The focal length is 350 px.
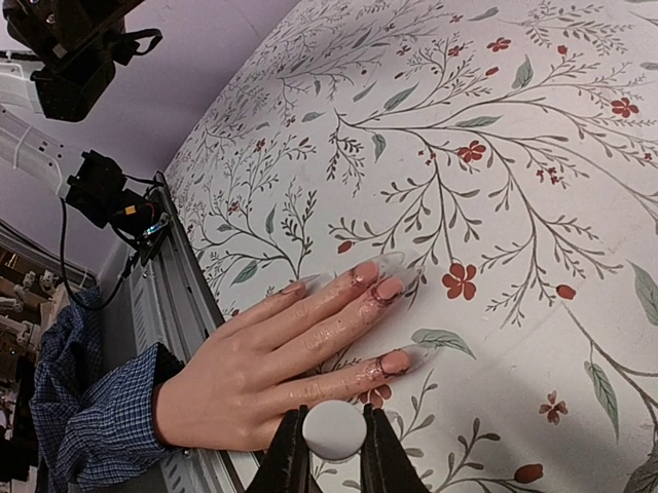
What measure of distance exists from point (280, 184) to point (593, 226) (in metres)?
0.236

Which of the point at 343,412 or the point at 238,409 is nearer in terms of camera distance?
the point at 343,412

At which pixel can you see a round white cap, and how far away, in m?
(334, 429), 0.078 m

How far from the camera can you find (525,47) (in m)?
0.178

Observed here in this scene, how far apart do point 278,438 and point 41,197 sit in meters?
0.774

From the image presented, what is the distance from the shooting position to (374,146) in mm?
231

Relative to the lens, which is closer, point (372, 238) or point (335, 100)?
point (372, 238)

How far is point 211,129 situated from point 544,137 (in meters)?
0.504

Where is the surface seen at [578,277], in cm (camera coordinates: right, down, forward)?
(9.7, 1.3, 11.4)

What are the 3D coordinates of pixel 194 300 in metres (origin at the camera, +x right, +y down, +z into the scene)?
(-0.128, 0.053, 0.311)

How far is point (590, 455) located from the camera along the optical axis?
0.082 meters

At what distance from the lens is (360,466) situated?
0.063 meters

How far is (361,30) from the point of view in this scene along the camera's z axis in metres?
0.340

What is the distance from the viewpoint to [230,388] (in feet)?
0.560

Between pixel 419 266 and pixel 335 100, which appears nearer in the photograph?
pixel 419 266

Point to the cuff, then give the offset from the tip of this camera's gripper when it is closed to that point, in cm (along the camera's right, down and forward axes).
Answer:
(94, 412), offset (-21.1, 9.7, 14.4)

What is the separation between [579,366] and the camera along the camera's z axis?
0.100 m

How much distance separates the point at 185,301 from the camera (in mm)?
322

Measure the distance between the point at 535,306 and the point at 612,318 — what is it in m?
0.033
